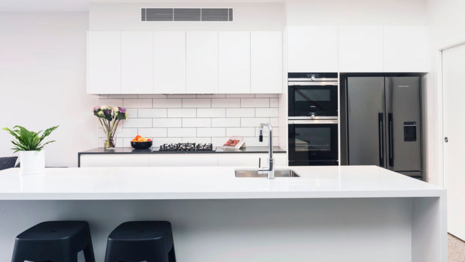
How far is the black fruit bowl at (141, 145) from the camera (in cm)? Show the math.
Edge pixels: (130, 145), (152, 144)
Real span ≈ 26.4 cm
Apparent span = sqrt((152 - 130)^2 + (145 - 144)^2) = 22 px
Focal length ≈ 320 px
Distance = focal length * real span / apparent span = 320 * 26.4 / 22 = 384.0 cm
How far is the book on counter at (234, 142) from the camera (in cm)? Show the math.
Edge pixels: (223, 144), (245, 144)
Real span ≈ 26.0 cm
Apparent span = 245 - 223 = 22 px
Distance = focal length * real span / apparent span = 320 * 26.0 / 22 = 378.2 cm
